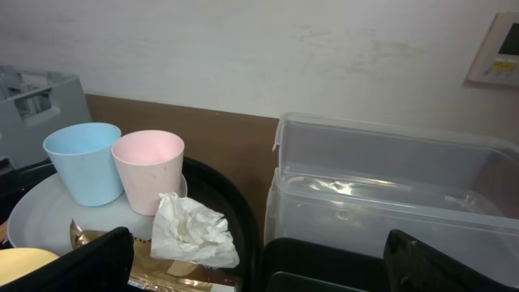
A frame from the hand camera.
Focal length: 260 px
What is the forward (approach-axis) distance from the jaw tips to the plate at pixel (45, 210)? No need to be exact. Say it as you would aloud. Seventeen centimetres.
How far left or right of the fingertips is the plate at pixel (45, 210)? No need to be exact. Say it as you would aloud. Twenty-five centimetres to the left.
Can you tell me the distance from the gripper's fingers to the blue cup at pixel (78, 145)? No need to be exact. Say it as you would aloud. Thirty-one centimetres.
